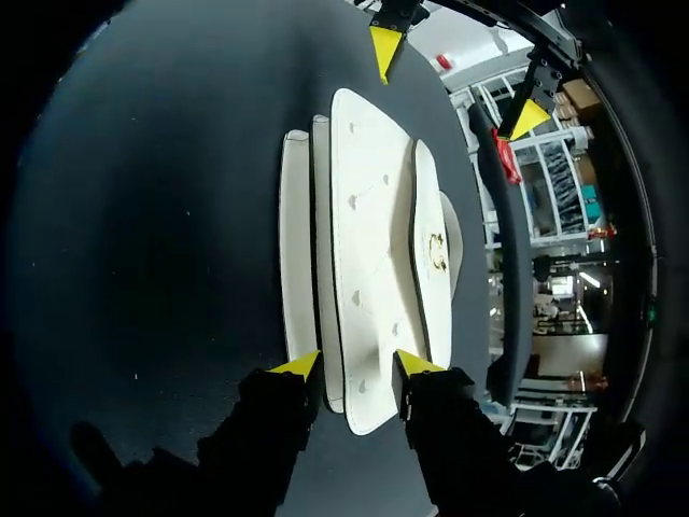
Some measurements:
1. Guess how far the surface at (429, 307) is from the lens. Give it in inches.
5.6
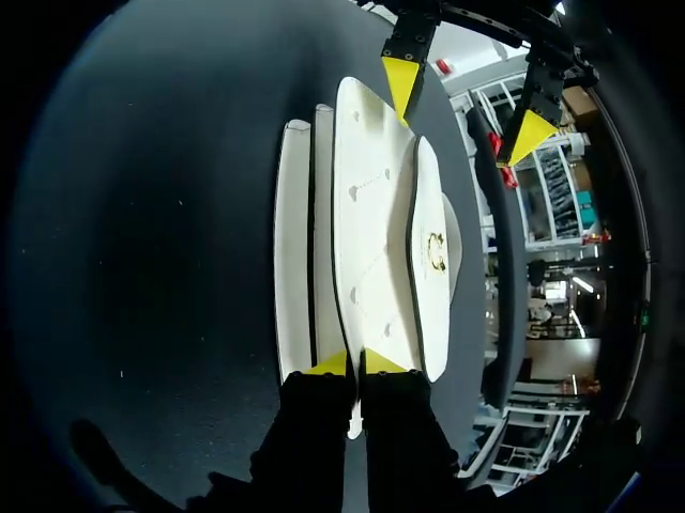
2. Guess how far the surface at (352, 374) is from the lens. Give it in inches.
3.4
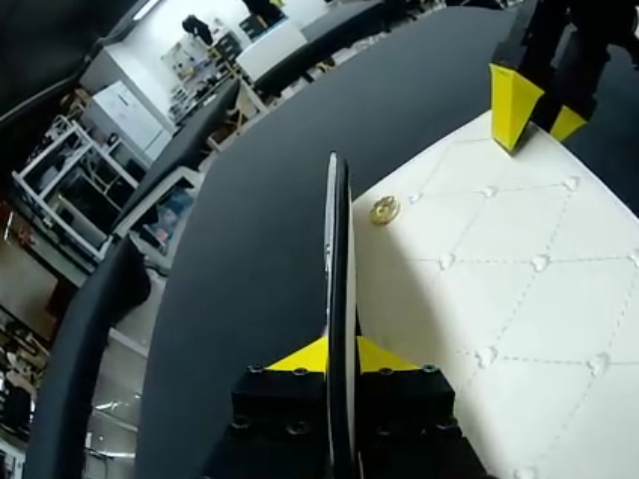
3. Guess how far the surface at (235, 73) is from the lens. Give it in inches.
177.5
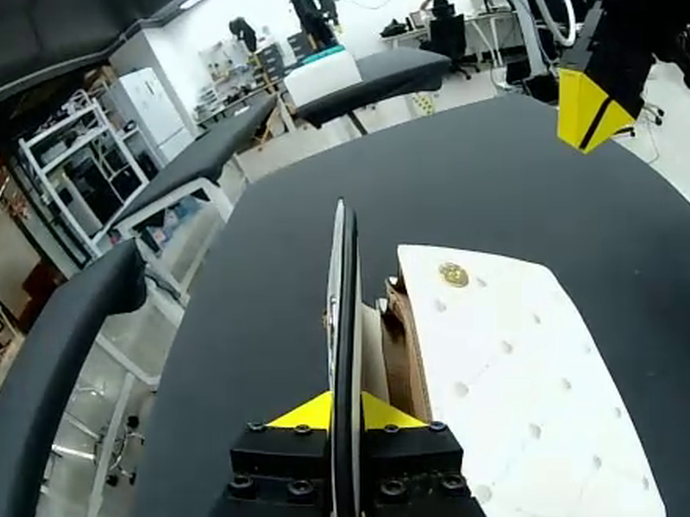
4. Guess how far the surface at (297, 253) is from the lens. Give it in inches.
17.9
